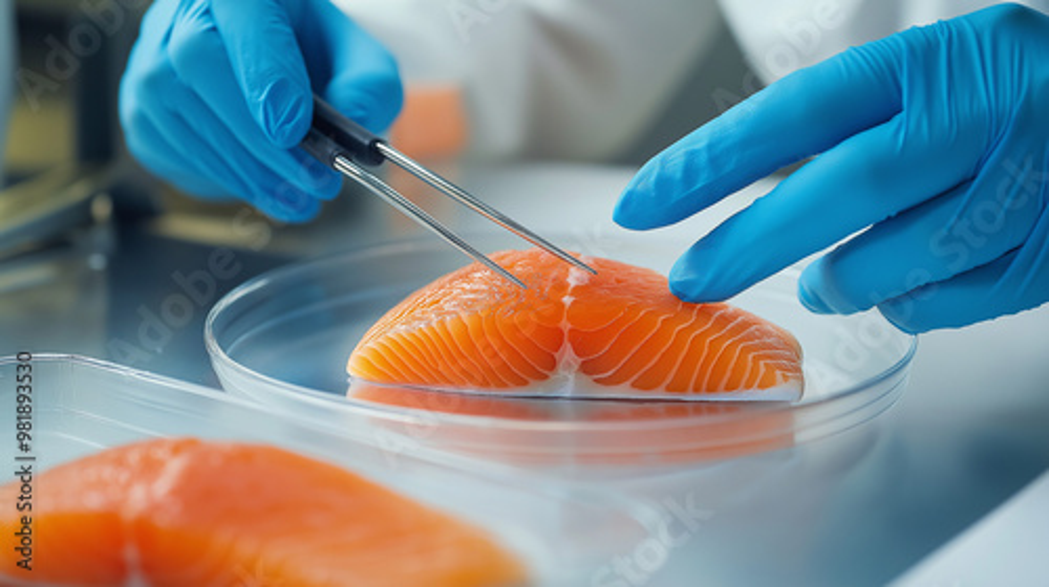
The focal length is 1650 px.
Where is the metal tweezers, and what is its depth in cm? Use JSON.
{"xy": [376, 151], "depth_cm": 46.0}
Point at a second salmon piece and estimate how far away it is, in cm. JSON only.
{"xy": [577, 338], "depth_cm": 44.0}
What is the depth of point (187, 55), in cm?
50.4
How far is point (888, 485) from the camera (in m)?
0.399
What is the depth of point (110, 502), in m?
0.344
